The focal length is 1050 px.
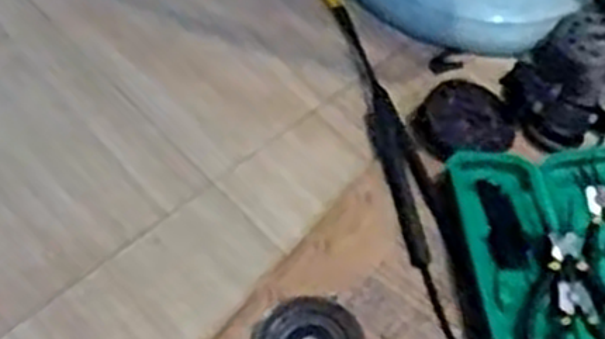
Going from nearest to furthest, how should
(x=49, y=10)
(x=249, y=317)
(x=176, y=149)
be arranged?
(x=249, y=317), (x=176, y=149), (x=49, y=10)

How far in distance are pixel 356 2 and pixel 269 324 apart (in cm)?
42.9

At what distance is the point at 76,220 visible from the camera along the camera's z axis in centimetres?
105.2

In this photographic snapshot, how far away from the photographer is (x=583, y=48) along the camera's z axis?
1.131 meters

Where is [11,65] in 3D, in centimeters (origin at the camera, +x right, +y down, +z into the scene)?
(-32.1, -11.5, 117.1)

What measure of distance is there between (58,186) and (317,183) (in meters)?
0.264

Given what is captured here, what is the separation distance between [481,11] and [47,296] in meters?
0.572

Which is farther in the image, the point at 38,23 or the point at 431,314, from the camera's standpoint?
the point at 38,23

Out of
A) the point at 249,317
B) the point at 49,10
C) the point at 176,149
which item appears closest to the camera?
the point at 249,317

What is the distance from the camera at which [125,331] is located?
998 mm

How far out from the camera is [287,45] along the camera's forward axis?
1200mm

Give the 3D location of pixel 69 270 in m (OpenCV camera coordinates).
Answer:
(-0.227, 0.099, 1.027)

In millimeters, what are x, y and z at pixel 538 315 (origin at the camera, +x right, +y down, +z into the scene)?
(220, 137, 981)

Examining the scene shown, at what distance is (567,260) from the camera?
1.009 meters

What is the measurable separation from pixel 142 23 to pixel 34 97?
0.158 m

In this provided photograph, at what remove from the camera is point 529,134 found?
1.125 metres

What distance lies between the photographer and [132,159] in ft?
3.592

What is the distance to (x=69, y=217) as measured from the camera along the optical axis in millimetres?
1054

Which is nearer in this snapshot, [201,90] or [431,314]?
[431,314]

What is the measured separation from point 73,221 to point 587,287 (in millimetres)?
506

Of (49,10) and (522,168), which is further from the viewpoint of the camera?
(49,10)

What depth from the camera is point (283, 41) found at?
120.3 centimetres

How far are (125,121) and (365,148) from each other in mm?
257
